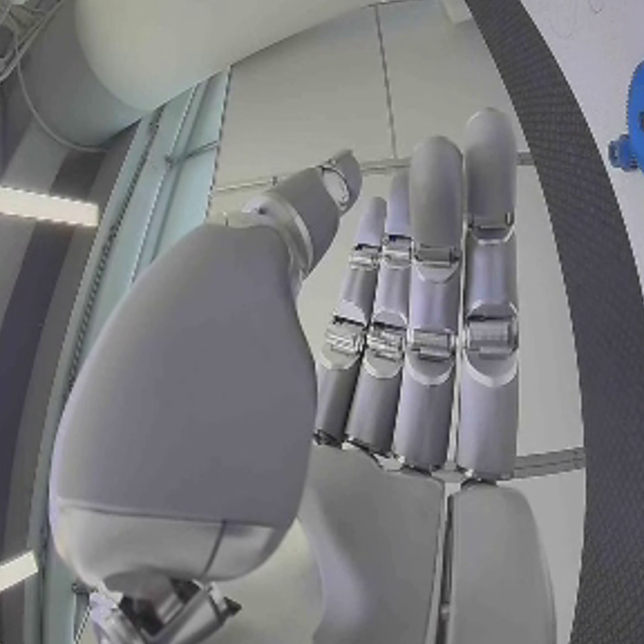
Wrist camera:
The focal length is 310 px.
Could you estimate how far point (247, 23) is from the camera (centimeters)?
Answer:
The camera is 100.5 cm from point (247, 23).
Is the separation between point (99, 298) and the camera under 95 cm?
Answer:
no
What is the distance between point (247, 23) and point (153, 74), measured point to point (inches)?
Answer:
roughly 21.0 in
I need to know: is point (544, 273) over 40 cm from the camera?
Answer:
yes
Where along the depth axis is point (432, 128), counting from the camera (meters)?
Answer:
The depth is 1.057 m.
